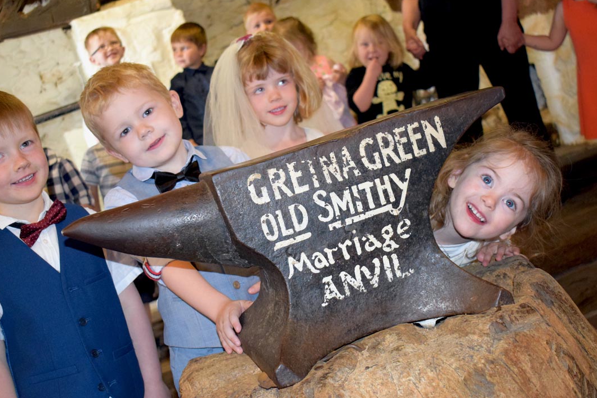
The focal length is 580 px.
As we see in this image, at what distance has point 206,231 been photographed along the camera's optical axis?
1.28 m

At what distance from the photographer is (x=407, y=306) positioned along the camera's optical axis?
4.58 ft

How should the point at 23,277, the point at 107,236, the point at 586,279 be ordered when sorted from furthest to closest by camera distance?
the point at 586,279
the point at 23,277
the point at 107,236

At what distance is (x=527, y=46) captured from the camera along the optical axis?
13.1ft

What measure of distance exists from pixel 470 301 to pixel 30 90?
3339 mm

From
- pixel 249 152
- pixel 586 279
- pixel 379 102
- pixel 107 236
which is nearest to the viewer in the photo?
pixel 107 236

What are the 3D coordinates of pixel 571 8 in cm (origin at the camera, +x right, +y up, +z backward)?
(165, 116, -354)

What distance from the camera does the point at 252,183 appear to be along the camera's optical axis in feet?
4.10

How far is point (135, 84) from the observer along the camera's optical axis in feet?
5.30

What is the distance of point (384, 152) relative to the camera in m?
1.34

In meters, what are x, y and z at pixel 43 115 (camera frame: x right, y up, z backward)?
(-1.68, 0.55, -3.79)

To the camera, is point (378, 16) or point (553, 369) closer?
point (553, 369)

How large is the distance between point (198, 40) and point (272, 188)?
2.81 m

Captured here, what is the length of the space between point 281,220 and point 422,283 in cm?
39

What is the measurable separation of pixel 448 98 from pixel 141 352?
3.84 feet

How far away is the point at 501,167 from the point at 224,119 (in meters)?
1.07

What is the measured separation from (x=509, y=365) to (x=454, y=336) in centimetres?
13

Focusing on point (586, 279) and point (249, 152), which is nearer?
point (249, 152)

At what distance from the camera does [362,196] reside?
4.37 feet

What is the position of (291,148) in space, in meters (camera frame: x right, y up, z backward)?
(-0.02, 0.11, -1.29)

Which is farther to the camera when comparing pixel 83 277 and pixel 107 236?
pixel 83 277

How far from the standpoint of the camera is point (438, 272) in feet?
4.62

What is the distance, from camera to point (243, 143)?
2226 mm
